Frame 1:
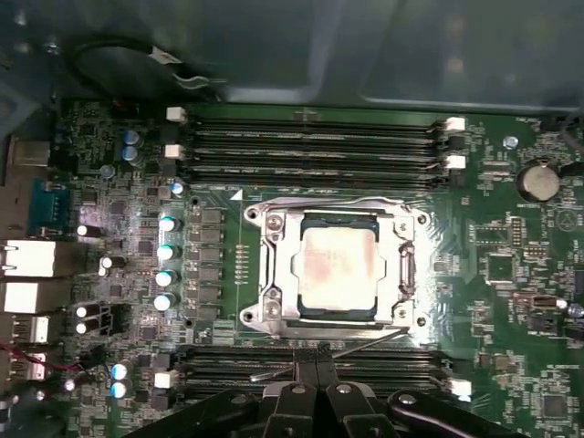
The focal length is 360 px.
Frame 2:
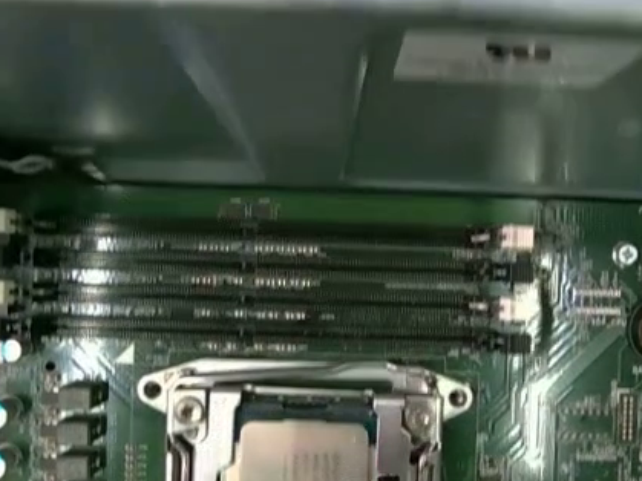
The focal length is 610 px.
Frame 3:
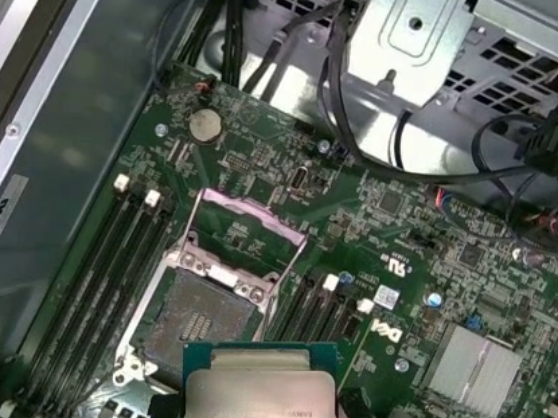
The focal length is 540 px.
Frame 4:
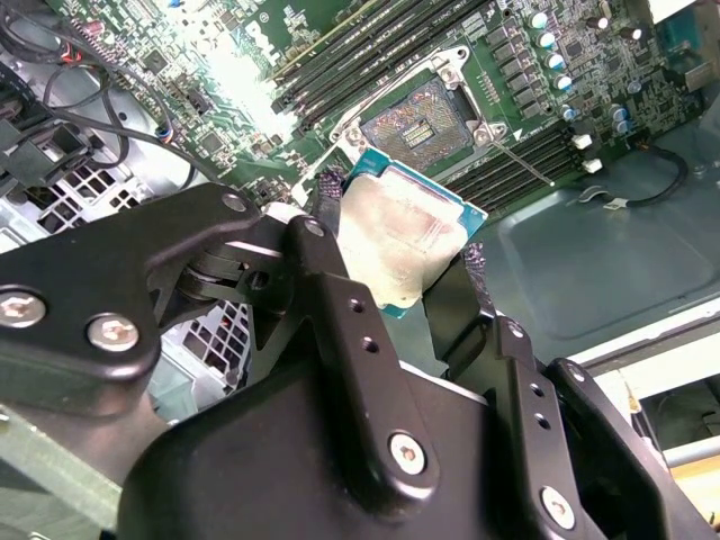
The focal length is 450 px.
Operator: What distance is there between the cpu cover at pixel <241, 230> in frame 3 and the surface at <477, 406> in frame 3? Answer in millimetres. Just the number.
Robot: 173
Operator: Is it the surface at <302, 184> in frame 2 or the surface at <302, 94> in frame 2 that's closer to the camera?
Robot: surface at <302, 94> in frame 2
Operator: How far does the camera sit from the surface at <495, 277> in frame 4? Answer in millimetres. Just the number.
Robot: 295
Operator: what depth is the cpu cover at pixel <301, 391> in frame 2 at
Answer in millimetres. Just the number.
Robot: 181
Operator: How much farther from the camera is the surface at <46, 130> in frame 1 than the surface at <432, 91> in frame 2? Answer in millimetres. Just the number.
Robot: 98
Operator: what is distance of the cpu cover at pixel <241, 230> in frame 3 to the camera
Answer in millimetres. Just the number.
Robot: 326
